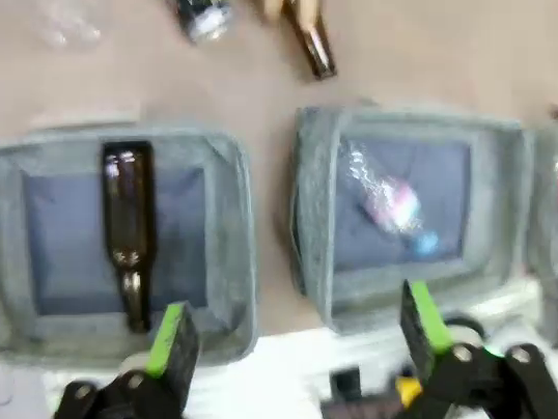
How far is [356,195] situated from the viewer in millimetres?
441

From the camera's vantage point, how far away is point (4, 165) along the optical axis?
0.325 metres

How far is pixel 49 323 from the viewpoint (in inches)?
14.34

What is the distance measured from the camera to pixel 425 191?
0.467 meters

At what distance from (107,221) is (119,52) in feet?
0.600

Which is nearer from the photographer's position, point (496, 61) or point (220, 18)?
point (220, 18)

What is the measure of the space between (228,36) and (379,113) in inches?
7.51

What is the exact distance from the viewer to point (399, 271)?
0.468 meters

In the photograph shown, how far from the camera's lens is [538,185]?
46.3cm

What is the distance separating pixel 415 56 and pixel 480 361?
0.449m

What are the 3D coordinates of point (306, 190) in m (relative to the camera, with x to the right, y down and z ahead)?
(0.026, -0.018, 0.358)

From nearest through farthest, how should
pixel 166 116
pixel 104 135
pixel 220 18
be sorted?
1. pixel 104 135
2. pixel 220 18
3. pixel 166 116

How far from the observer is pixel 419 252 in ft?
1.556

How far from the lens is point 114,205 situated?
0.332 m

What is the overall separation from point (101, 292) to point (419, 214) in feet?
1.315

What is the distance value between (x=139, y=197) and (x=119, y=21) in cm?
20.0

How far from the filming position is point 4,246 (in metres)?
0.333

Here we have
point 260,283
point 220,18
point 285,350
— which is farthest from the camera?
point 285,350

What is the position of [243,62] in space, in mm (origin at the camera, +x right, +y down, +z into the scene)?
(-40, -162, 395)

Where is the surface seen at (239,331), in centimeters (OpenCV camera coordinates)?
(-4.2, 13.0, 38.6)

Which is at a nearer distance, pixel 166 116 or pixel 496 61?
pixel 166 116

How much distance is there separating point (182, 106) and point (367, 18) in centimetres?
25.5

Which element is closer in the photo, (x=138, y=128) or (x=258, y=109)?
(x=138, y=128)
